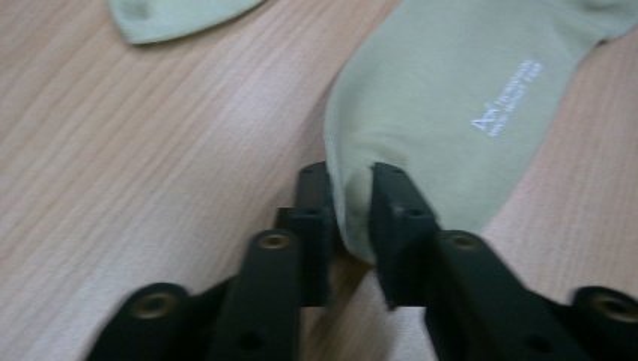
- Which one is closer to the lens, the surface at (53, 107) or the surface at (72, 298), in this image?
= surface at (72, 298)
- Relative to the camera, is the surface at (467, 109) nearer than the surface at (294, 27)?
= Yep.
- How far into the scene is the surface at (227, 333), counting from the camera (cm)? Number only.
= 5
